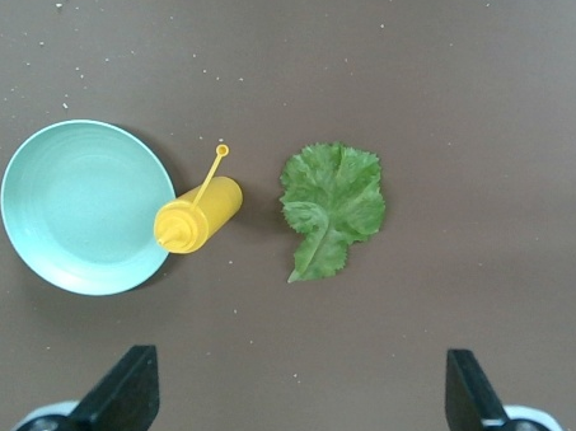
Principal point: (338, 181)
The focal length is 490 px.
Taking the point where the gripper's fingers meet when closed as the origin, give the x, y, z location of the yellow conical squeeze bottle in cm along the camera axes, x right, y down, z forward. (-11.3, -2.9, 24.7)
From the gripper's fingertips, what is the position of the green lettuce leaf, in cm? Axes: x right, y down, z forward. (0.5, -3.3, 38.2)
